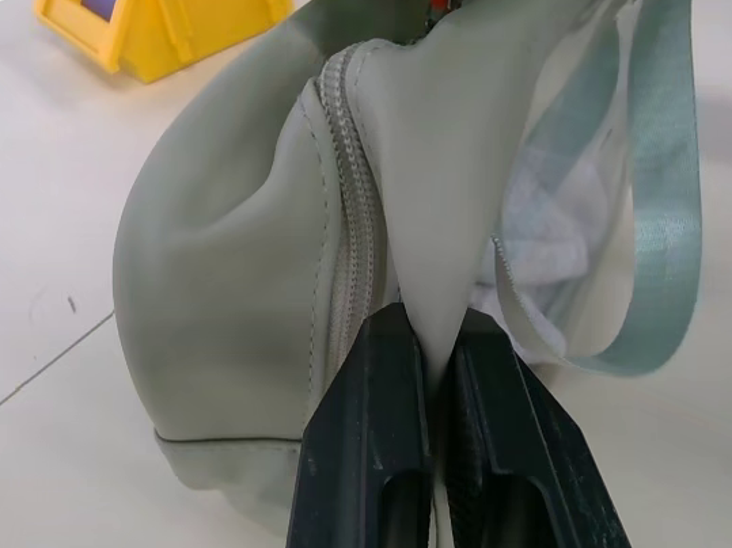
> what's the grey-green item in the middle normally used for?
It's a bag, normally used for carrying and storing things.
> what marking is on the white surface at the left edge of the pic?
There's a thin dark line running diagonally across it, plus a small dark mark above.
> Less than 17 cm between the lens and the zipper seen at x=349, y=200? True or false?
true
> Guess how far the spot at x=208, y=314 is from the lens. (Unit: centimeters) Number only.
10.8
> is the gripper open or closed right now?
Closed, pinching the bag material
> distance camera the spot at x=429, y=147
(Unit: centimeters) Number only.
8.4
